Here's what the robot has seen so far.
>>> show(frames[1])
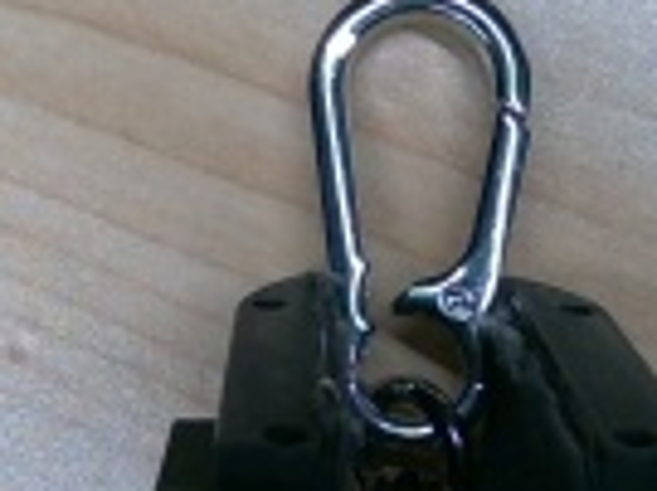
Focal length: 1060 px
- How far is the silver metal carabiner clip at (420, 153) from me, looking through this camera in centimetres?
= 11.1
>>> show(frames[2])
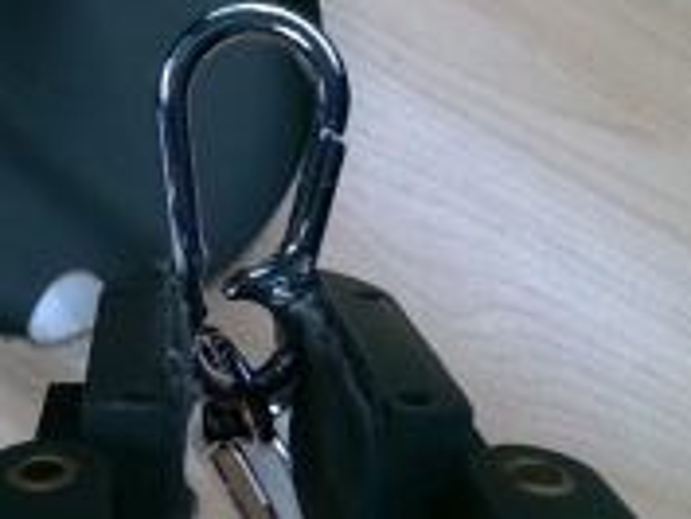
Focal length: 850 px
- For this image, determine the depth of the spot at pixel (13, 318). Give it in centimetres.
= 23.4
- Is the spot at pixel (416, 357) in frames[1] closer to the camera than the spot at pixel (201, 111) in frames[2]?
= Yes
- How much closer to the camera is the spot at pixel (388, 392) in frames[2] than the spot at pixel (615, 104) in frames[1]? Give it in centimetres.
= 3.1
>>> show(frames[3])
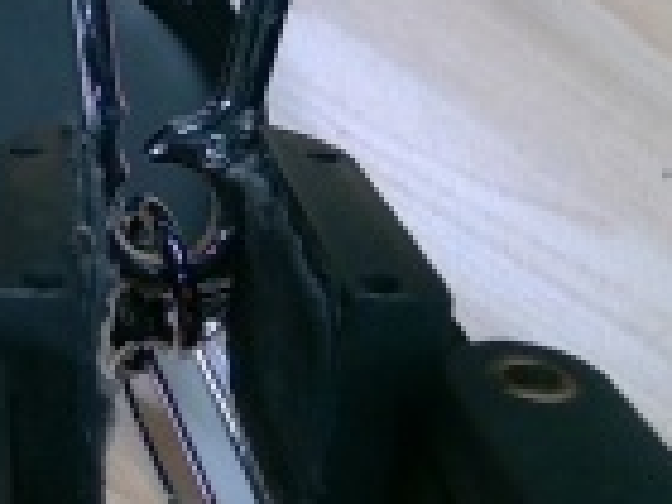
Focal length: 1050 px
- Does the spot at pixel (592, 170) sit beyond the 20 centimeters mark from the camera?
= Yes
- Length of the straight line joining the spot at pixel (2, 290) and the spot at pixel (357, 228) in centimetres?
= 3.0
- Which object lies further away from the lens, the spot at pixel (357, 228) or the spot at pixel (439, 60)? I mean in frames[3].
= spot at pixel (439, 60)
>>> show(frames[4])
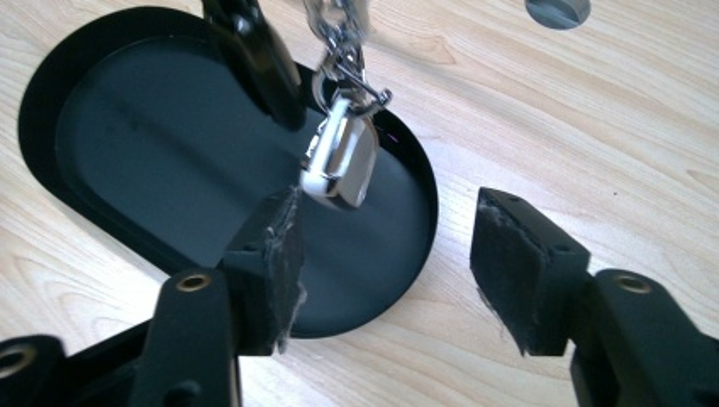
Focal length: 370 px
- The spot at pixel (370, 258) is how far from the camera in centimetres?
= 23.4
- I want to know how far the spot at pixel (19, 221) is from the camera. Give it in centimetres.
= 25.6
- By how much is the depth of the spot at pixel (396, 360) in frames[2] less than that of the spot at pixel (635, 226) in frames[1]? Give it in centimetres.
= 2.4
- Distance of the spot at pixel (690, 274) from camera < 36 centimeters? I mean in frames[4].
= Yes
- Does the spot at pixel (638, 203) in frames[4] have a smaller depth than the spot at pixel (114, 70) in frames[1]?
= No
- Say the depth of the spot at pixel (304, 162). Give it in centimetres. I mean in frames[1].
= 11.1
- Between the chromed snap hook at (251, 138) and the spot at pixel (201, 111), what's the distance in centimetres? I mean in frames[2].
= 1.7
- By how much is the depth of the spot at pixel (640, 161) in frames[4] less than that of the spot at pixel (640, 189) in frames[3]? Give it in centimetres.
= 8.3
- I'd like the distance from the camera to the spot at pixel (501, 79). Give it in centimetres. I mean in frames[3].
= 32.5
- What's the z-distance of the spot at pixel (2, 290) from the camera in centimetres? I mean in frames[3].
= 7.5
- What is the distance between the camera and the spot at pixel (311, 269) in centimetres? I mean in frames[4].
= 23.5
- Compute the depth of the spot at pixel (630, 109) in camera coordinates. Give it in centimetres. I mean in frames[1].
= 11.1
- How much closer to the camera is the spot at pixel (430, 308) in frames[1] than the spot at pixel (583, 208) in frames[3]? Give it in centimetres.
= 23.4
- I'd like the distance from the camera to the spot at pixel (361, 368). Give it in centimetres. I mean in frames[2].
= 8.6
